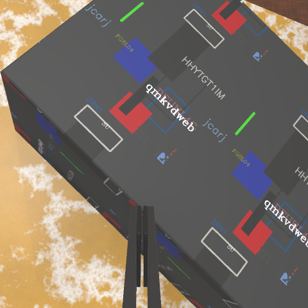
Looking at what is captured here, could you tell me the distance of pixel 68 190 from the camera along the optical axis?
0.841 feet

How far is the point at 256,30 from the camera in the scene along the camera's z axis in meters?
0.21

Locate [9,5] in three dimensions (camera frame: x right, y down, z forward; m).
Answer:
(-0.112, -0.115, 0.275)

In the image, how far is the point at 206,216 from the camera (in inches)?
7.03

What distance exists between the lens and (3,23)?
0.27m

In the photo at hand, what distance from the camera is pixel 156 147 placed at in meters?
0.18

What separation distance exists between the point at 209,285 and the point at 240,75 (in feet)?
0.37

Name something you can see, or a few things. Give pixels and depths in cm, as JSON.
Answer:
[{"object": "box", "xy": [217, 153], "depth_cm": 18.8}]

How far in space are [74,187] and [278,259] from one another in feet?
0.46

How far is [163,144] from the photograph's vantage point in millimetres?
181

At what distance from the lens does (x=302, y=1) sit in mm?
367

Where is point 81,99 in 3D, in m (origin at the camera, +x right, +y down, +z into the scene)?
(-0.035, -0.026, 0.174)

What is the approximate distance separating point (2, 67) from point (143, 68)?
5.19 inches

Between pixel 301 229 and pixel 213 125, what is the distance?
0.230 feet

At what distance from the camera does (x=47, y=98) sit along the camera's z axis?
169mm
